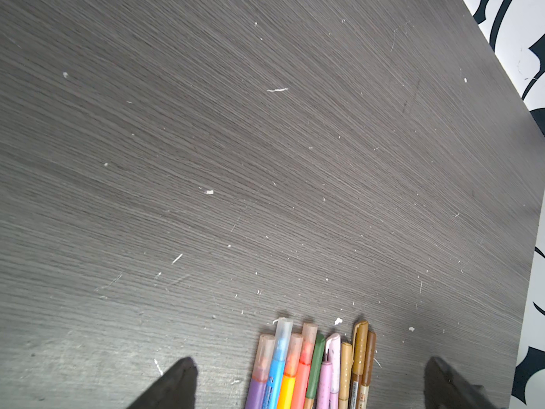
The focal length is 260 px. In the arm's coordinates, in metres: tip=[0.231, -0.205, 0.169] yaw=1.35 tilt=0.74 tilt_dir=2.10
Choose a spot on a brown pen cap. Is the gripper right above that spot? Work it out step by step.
Brown pen cap: pixel (372, 334)
Where the gripper would land: (204, 290)
Gap right in the image ≈ 0.191 m
Gap up in the image ≈ -0.072 m
Image right, in the arm's axes = (cos(yaw), sin(yaw)) = (cos(1.35), sin(1.35)) = (0.219, 0.976)
Image up, in the arm's axes = (-sin(yaw), cos(yaw)) = (-0.976, 0.219)
Move = gap right × image right + gap up × image up = 0.191 × (0.219, 0.976) + (-0.072) × (-0.976, 0.219) = (0.112, 0.171) m
Goal = tip + move = (0.231, -0.205) + (0.112, 0.171) = (0.343, -0.034) m
Distance to move = √(0.112² + 0.171²) = 0.204 m
Lined up (within 0.02 m)? 0.204 ≥ 0.02, so no
